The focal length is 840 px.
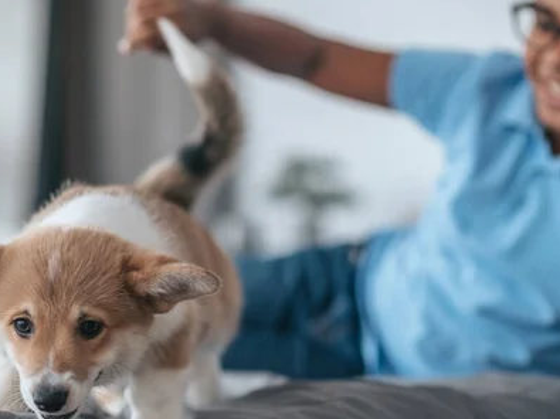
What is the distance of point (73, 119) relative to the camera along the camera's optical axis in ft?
9.26

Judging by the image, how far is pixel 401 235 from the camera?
5.33ft

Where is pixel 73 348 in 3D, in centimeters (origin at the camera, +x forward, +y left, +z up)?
(70, 18, -12)

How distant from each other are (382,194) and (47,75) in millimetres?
1281

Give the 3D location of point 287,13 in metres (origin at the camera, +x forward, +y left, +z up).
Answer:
(3.44, -0.03, 0.80)

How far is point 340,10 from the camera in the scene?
128 inches

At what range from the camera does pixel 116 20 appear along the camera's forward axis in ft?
9.67

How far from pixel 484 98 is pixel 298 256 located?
475 millimetres

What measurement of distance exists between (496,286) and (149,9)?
0.67 metres

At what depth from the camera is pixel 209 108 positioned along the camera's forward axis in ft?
3.63

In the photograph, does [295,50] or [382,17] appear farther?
[382,17]

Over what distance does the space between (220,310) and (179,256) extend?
12 cm

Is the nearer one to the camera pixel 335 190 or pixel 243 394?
pixel 243 394

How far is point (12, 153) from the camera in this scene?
277 centimetres

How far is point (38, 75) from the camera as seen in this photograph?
9.03ft

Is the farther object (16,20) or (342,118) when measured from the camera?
(342,118)

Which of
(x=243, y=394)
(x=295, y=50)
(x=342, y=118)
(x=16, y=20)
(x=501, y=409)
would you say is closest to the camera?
(x=501, y=409)

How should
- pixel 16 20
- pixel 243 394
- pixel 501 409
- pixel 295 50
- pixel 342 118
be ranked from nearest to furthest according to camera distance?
pixel 501 409
pixel 243 394
pixel 295 50
pixel 16 20
pixel 342 118

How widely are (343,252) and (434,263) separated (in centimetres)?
29

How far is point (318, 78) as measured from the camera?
4.91 ft

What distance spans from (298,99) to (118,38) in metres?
0.82

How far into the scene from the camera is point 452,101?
144cm

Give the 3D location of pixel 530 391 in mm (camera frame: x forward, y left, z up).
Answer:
(1017, -302, -219)
